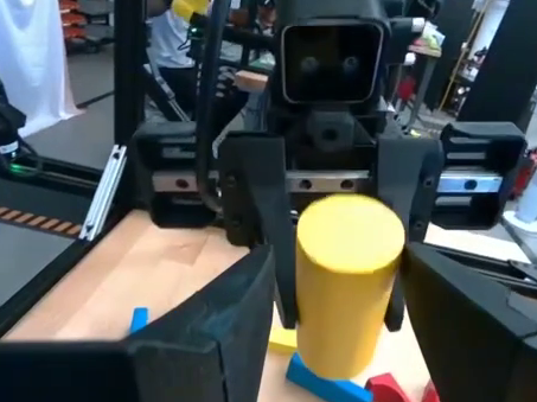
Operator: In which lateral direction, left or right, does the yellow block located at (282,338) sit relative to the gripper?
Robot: left
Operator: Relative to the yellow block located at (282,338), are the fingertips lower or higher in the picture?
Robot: higher
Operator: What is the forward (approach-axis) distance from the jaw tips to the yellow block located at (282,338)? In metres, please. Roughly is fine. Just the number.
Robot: 0.27
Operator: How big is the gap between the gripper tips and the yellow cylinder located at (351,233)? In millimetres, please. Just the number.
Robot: 11
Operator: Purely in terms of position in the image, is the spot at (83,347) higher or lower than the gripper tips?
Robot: lower
